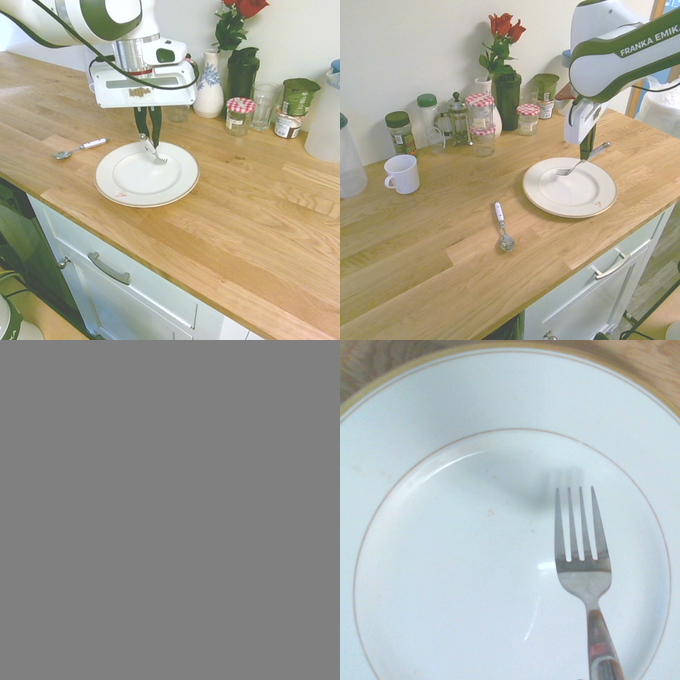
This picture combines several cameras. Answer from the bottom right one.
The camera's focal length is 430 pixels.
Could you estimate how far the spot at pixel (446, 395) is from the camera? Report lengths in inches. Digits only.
8.6
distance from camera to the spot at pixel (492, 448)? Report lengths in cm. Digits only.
23.2
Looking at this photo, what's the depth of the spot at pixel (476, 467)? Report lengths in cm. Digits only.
23.2
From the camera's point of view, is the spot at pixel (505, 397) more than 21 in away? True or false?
False.
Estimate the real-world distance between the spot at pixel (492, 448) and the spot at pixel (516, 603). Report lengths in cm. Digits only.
8.7
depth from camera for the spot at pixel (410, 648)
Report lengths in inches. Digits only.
9.3
